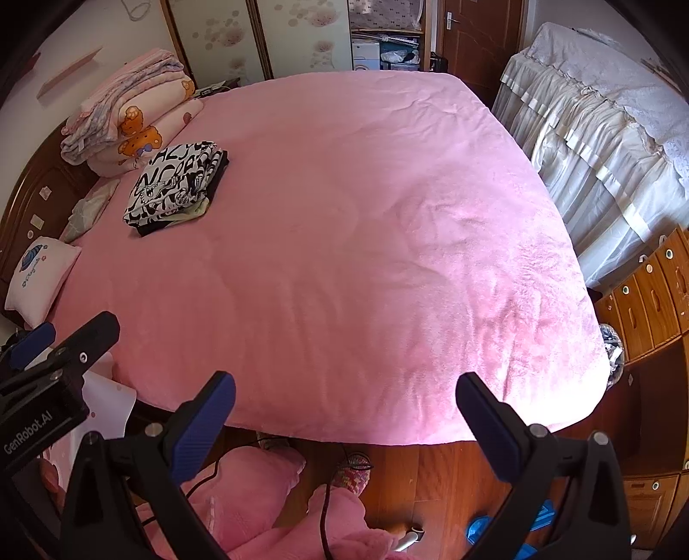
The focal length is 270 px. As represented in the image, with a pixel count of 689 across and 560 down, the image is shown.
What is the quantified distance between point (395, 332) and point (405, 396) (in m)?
0.11

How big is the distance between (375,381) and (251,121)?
1111 millimetres

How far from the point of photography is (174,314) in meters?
0.49

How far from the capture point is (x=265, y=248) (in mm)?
539

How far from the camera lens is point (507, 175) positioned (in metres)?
0.61

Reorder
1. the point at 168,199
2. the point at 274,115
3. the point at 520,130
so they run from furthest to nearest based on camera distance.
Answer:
1. the point at 520,130
2. the point at 274,115
3. the point at 168,199

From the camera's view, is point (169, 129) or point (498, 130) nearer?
point (498, 130)

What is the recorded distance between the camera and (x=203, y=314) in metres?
0.48

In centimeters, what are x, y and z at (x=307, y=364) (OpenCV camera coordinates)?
(-6.2, 11.4, 42.5)

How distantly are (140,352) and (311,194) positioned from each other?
0.55 meters

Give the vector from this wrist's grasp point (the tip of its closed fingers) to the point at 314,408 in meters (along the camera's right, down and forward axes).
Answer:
(-0.051, 0.147, 0.272)

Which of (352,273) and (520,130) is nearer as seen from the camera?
(352,273)

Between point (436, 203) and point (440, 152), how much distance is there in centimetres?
24.7

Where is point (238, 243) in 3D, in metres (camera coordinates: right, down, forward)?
(-0.241, -0.119, 0.555)

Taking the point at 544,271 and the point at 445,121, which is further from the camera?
the point at 445,121

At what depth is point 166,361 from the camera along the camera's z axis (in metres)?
0.44

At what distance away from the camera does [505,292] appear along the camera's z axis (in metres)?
0.45

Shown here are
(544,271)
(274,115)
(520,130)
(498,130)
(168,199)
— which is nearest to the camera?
(544,271)

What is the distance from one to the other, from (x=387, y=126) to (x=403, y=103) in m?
0.26

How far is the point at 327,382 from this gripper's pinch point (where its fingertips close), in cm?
30.2

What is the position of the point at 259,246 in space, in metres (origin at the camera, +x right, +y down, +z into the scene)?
(-0.185, -0.108, 0.545)

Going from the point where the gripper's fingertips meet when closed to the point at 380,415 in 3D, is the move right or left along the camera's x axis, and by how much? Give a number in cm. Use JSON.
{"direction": "right", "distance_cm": 5.7}

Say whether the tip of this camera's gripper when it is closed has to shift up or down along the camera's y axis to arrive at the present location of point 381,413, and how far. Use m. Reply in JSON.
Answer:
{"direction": "down", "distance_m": 0.154}

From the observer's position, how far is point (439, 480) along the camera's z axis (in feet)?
2.48

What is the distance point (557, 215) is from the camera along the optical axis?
0.54 m

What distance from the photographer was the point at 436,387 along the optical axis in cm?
39.6

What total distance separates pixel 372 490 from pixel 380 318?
73.8cm
